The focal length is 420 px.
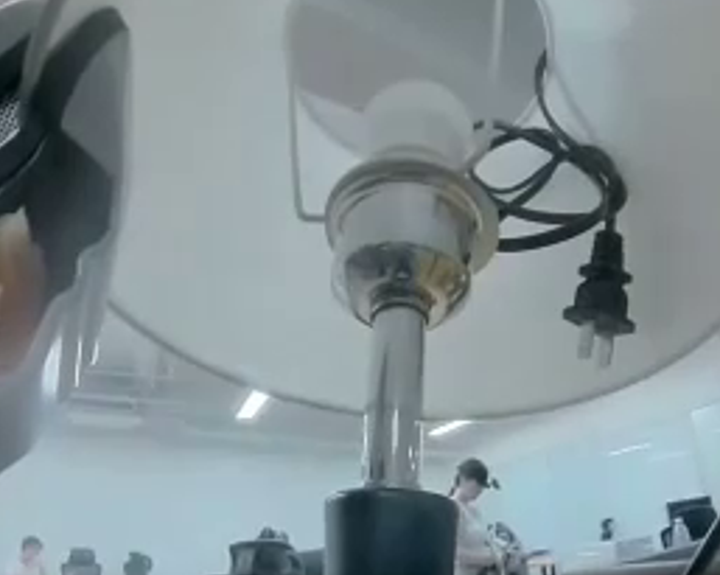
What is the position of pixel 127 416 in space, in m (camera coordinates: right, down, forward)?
(-3.163, 1.533, 5.163)

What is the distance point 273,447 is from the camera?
5.554 m

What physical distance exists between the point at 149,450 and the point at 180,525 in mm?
1099

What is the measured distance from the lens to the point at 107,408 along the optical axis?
5140 millimetres

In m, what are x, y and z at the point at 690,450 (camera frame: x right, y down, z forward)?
(3.729, 1.513, 3.747)

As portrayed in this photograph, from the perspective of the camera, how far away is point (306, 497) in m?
5.224

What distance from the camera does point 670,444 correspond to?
399.0 cm

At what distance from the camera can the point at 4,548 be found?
343.5cm

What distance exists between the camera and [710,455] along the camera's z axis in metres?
3.518

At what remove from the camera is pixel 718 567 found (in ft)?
1.412

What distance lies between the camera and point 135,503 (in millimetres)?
4505

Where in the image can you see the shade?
(603, 49)

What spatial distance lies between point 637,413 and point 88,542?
7.056 metres
